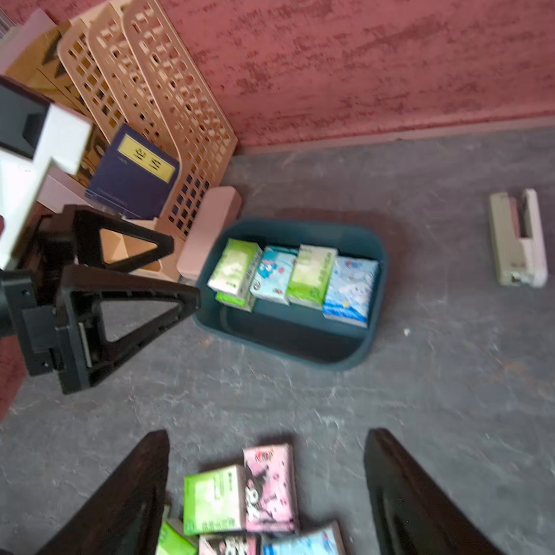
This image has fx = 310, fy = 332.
Input: Moving forward 20 centimeters along where it's aimed, does the hand stay short of the pale green packet at pixel (312, 272)? (Y/N)
Output: Y
Input: how far left or right do the fingers have to go to be in line with the pale green packet at pixel (312, 272)
Measure in centimetres. Use a full sentence.
Output: Lining my fingers up with the pale green packet at pixel (312, 272) takes a sideways move of 6 centimeters right.
